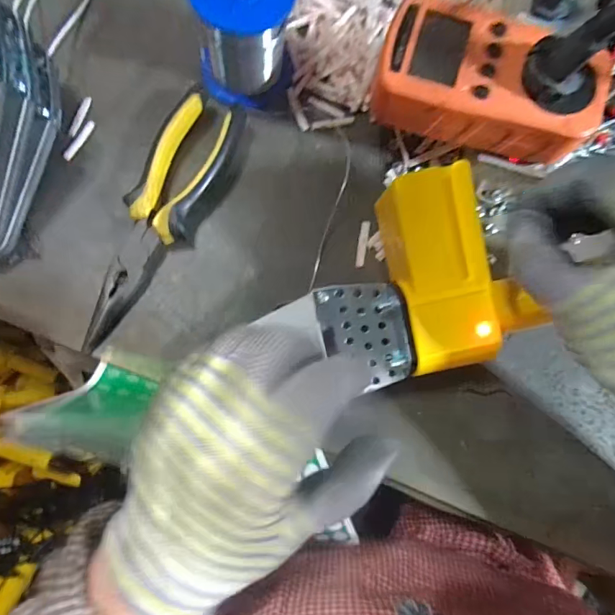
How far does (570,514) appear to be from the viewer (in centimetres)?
27.4

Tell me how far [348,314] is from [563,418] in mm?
167

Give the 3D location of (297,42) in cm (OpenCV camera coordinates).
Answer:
(-1.0, -18.9, 31.2)

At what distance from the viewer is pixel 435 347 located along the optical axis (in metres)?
0.231

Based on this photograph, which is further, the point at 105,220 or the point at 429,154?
the point at 429,154

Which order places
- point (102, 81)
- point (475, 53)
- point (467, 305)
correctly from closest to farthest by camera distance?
point (467, 305), point (475, 53), point (102, 81)

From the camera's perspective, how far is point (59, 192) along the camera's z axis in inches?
10.63

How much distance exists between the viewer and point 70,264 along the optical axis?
258 mm

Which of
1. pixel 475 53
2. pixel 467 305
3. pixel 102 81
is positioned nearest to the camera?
pixel 467 305

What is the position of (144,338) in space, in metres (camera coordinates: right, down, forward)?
(-0.108, 0.021, 0.257)

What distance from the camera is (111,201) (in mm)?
275

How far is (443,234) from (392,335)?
6.3 centimetres

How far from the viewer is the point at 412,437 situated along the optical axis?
26.6cm

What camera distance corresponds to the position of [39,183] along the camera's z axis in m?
0.263

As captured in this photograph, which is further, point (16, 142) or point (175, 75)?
point (175, 75)

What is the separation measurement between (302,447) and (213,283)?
160mm

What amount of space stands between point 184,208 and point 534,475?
0.951ft

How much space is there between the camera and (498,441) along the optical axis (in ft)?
0.903

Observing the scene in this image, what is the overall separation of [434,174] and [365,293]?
72 mm

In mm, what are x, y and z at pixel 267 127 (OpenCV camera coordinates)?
(-31, -125, 299)

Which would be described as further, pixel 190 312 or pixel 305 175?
pixel 305 175

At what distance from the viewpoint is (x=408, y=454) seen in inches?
10.35

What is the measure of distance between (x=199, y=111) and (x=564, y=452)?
0.337 meters
